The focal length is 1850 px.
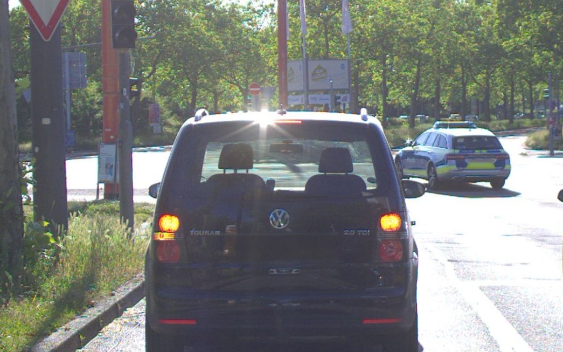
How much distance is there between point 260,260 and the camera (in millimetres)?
11215

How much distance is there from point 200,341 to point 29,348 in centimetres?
106

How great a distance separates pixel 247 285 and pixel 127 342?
244 cm

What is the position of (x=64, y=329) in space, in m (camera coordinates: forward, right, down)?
(12.71, -1.48, 1.04)

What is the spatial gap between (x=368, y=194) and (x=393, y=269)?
0.48 metres

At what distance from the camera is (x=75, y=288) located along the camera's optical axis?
1548 centimetres

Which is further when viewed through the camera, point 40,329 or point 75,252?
point 75,252

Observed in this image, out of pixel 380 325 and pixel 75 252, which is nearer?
pixel 380 325

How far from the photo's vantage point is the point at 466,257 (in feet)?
70.9

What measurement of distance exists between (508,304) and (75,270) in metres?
3.89

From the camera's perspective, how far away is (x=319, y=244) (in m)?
11.1

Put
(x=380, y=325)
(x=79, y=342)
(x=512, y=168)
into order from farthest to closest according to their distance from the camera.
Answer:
(x=512, y=168) > (x=79, y=342) > (x=380, y=325)

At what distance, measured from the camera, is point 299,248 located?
36.7 feet

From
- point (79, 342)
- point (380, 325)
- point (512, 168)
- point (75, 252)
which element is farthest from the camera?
point (512, 168)

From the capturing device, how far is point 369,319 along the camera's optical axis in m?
11.0

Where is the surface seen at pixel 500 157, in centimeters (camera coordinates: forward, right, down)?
(4408, 524, -43)

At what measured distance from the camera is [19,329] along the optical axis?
1206 centimetres

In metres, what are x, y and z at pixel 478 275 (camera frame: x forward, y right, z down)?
(19.20, 2.05, 1.03)

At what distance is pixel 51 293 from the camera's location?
49.8 feet

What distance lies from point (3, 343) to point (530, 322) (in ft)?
15.4

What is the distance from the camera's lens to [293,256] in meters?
11.1

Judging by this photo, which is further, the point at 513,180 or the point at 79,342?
the point at 513,180

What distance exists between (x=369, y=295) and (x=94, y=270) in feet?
18.7
